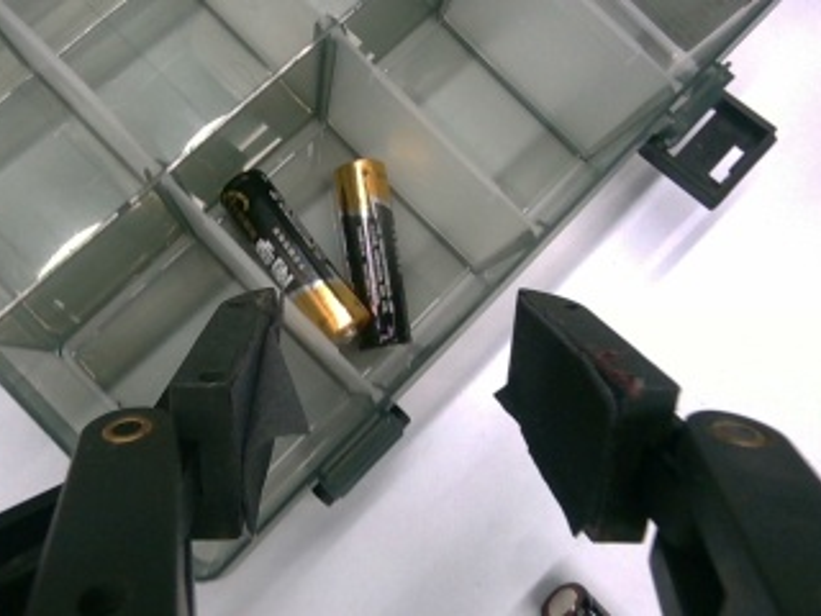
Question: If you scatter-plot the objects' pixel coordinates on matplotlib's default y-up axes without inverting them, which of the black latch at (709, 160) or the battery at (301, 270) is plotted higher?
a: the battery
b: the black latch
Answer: a

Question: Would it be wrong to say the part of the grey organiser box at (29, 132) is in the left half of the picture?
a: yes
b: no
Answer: b

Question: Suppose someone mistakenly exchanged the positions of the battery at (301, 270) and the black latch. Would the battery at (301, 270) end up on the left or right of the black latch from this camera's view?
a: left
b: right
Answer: b

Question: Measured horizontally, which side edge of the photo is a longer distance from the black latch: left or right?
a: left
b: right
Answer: a

